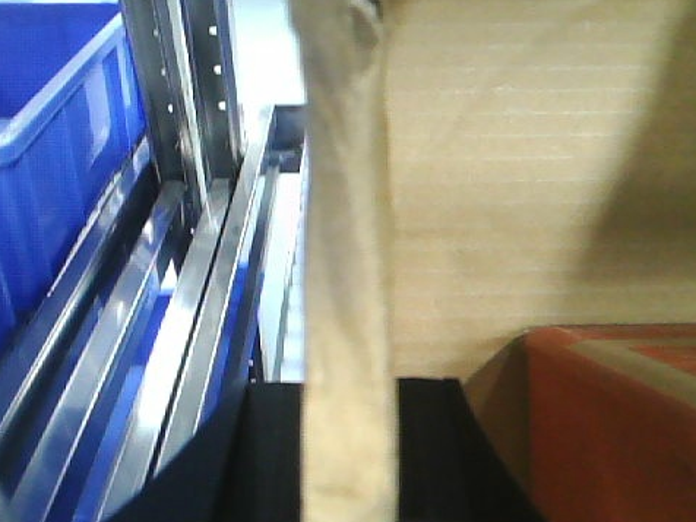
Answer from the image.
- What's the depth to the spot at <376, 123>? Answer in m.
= 0.075
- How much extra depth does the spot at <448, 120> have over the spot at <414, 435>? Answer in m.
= 0.169
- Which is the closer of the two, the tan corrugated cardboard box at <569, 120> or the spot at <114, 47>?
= tan corrugated cardboard box at <569, 120>
